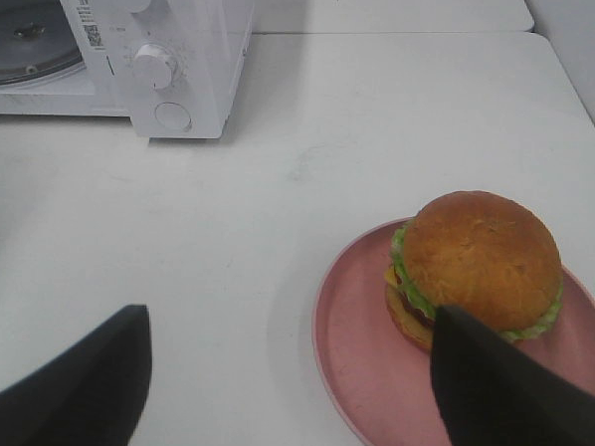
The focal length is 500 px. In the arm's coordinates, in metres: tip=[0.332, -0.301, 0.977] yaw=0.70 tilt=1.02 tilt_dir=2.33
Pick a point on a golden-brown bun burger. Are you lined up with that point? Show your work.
Golden-brown bun burger: pixel (477, 264)
Going straight down, the gripper lands: below the picture
Error right in the picture ~ 0.102 m
Error up in the picture ~ 0.110 m
Picture right, in the arm's axes = (cos(yaw), sin(yaw)) = (cos(0.70), sin(0.70)) = (0.765, 0.644)
Picture up, in the arm's axes = (-sin(yaw), cos(yaw)) = (-0.644, 0.765)
Move = error right * picture right + error up * picture up = 0.102 * (0.765, 0.644) + 0.110 * (-0.644, 0.765) = (0.007, 0.150) m
New position = tip + move = (0.332, -0.301) + (0.007, 0.150) = (0.339, -0.151) m
Length of the move = sqrt(0.007**2 + 0.150**2) = 0.150 m
Lined up (within 0.02 m)? 0.150 >= 0.02, so no
